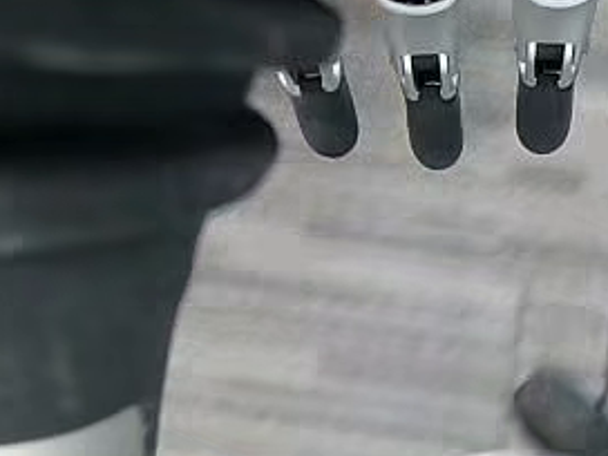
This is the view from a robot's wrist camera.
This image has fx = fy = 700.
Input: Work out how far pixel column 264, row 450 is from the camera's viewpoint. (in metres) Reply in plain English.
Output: Roughly 0.631 metres from the viewpoint.
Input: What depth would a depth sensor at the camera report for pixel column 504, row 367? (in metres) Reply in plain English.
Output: The camera is 0.599 metres from pixel column 504, row 367.
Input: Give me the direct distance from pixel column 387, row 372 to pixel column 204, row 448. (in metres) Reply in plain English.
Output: Roughly 0.182 metres in a straight line.
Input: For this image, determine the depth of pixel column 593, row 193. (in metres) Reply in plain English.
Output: About 0.616 metres from the camera.
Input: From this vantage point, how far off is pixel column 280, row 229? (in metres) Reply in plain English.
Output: Roughly 0.668 metres.
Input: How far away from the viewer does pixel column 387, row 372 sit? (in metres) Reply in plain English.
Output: Approximately 0.620 metres.
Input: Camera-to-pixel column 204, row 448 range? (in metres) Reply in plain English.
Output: The depth is 0.642 metres.
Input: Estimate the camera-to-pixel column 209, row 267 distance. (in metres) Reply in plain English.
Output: About 0.675 metres.
